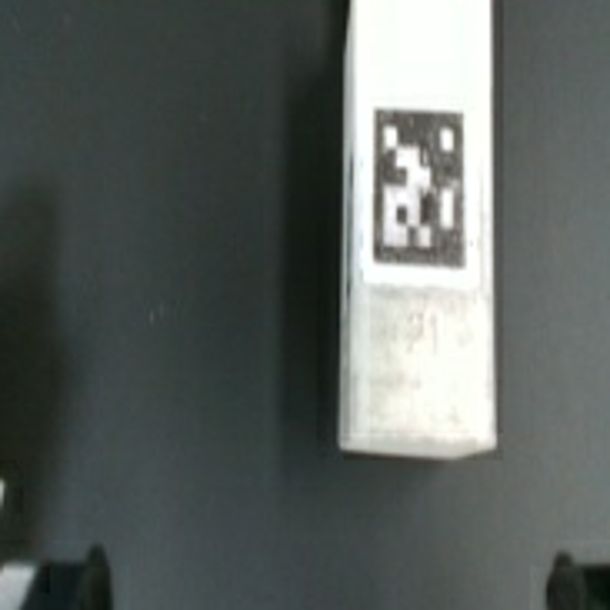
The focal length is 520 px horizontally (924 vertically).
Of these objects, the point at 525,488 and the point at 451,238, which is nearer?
the point at 451,238

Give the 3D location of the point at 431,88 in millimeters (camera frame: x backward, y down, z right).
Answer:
(-116, -27, 28)

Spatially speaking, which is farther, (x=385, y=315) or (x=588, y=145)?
(x=588, y=145)

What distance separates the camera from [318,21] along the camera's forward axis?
0.498 ft

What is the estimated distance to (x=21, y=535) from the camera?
5.30 inches

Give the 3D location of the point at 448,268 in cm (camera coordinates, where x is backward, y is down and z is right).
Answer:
(-11.1, -0.4, 3.0)

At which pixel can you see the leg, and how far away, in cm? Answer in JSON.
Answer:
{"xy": [425, 221], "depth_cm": 11.2}

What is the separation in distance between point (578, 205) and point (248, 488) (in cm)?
10.0

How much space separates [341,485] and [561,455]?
0.058 metres

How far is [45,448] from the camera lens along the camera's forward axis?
137 millimetres

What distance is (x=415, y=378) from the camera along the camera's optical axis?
108mm

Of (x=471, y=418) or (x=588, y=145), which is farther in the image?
(x=588, y=145)

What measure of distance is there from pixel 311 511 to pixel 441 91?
0.066 m

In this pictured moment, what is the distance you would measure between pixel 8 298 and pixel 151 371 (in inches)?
1.60

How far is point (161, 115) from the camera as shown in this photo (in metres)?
0.148

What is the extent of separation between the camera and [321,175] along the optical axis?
147 millimetres

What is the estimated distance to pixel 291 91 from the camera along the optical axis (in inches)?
5.88

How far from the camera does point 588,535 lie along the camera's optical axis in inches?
5.37
